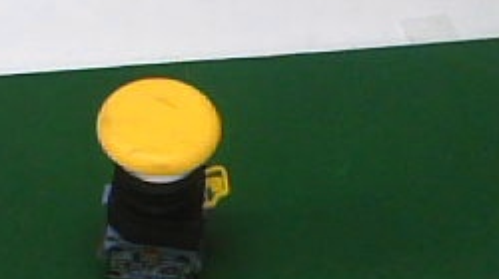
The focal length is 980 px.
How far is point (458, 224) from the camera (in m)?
0.365
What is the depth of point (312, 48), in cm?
52.1
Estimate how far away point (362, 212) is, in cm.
36.8
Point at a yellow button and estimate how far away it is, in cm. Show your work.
Position in the image: (158, 124)
Opposite edges: (98, 126), (220, 126)
Size in the image = 220 - 98 = 122 px
Physical size ≈ 3.7 cm
Depth = focal length × physical size / size in the image = 980 × 3.7 / 122 = 29.7 cm
